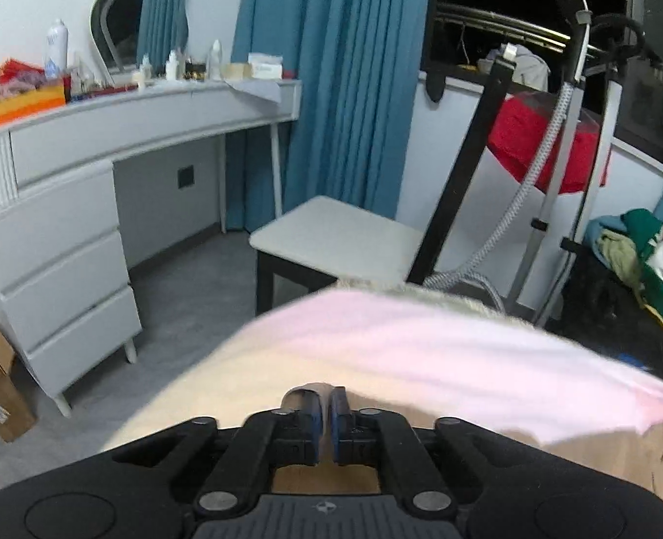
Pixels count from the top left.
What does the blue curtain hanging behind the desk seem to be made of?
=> Fabric.
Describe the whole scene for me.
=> This looks like a bedroom with a white dressing table, drawers and a mirror on the left, and blue curtains behind it. A seat with a white top stands near the middle, with metal poles, a grey hose and a red item by the window on the right. In front is a surface covered in pink and cream cloth, with a black gripper at the bottom of the view.
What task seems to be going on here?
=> The gripper seems to be handling something over the soft pink and cream bedding, though the exact task isn't clear.
Give the depth of the point at (x=420, y=282) relative to the camera. Tell me briefly.
=> Roughly 654 mm from the viewpoint.
Depth check: which is nearer the camera, the white-seated stool near (x=338, y=241) or the point at (x=378, y=83)? Tell me briefly.
=> the white-seated stool near (x=338, y=241)
